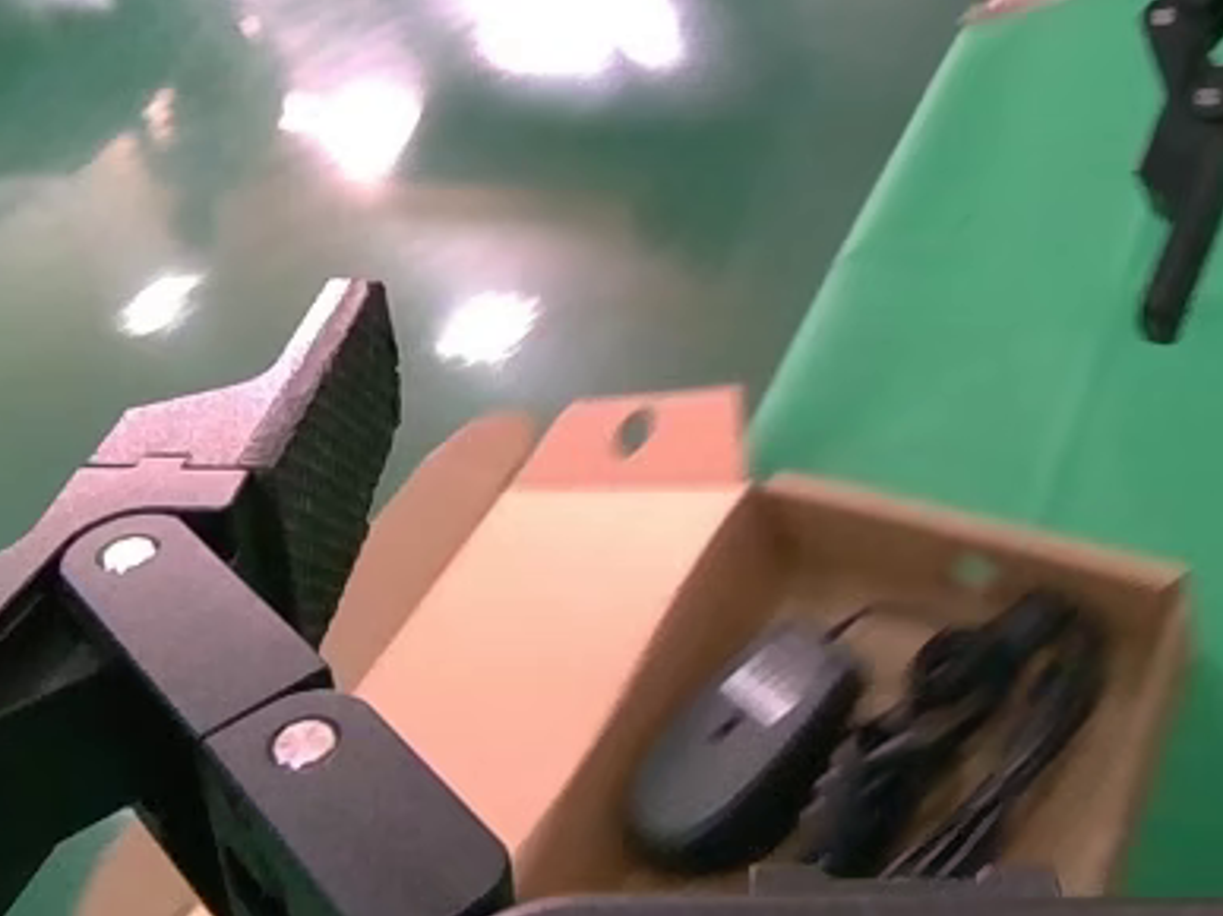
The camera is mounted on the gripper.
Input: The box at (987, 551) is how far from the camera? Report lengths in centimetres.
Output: 51.4 centimetres
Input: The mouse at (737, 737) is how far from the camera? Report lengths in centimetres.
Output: 50.1 centimetres
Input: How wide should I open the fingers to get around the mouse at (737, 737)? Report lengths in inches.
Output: 2.2 inches
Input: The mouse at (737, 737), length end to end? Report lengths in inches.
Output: 4.0 inches
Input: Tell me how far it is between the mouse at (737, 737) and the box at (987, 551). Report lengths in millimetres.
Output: 115 millimetres
